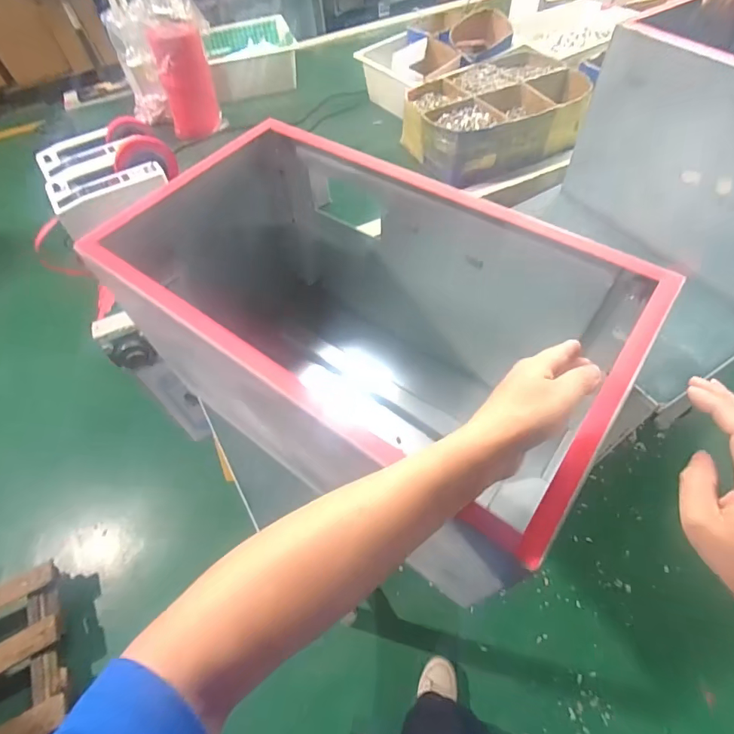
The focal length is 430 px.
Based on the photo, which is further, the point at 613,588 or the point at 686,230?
the point at 613,588

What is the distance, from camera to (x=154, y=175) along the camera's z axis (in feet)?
2.813

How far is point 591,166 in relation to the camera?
844 millimetres

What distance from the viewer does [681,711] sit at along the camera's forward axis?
999 mm

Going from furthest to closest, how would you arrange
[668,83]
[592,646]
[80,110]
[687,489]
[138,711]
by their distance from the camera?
[80,110]
[592,646]
[668,83]
[687,489]
[138,711]

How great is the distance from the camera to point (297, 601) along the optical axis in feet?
0.712

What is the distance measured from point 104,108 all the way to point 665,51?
1593mm

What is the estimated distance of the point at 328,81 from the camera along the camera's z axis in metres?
1.395

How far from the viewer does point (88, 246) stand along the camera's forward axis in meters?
0.443

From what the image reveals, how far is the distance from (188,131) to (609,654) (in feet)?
5.753

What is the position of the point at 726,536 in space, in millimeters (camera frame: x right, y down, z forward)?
(217, 103, 258)

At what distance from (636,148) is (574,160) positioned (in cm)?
13.8

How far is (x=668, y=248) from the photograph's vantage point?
78.9 cm

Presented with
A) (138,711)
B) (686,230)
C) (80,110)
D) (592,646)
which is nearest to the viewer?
(138,711)

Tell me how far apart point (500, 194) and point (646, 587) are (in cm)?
108.0

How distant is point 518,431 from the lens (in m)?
0.249

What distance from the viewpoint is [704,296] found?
75.1 cm

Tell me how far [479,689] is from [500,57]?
5.193ft

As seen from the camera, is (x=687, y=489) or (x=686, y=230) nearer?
(x=687, y=489)

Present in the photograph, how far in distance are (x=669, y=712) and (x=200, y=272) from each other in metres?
1.407

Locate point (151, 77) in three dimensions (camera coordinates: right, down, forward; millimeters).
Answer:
(-542, -728, 1074)

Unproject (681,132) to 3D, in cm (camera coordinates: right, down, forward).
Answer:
(50.8, -37.9, 69.0)

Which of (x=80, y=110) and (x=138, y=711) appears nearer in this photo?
(x=138, y=711)
